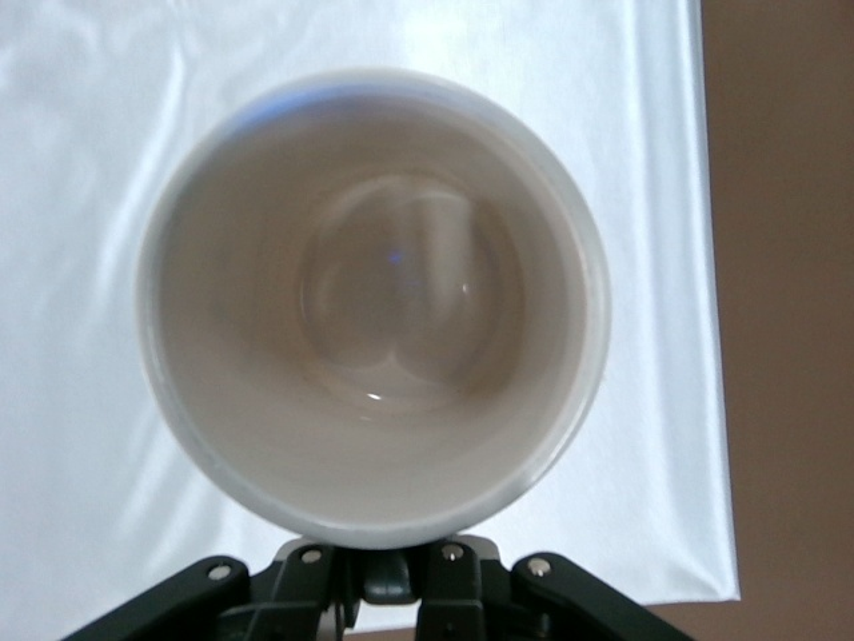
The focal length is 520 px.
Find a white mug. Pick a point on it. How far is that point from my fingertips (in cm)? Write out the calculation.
Where the fingertips would meet: at (396, 510), depth ≈ 16.4 cm
White mug: at (371, 297), depth ≈ 18.6 cm
Forward = object depth − fingertip depth = 18.6 − 16.4 = 2.2 cm
Right of the fingertips ≈ -1.0 cm
Down from the fingertips ≈ -6.9 cm
Straight-line distance = √(forward² + right² + down²) = √(2.2² + (-1.0)² + (-6.9)²) = 7.3 cm
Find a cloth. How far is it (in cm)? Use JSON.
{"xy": [114, 87], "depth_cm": 32.5}
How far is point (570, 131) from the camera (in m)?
0.340
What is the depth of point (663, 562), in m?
0.338
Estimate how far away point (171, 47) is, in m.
0.327
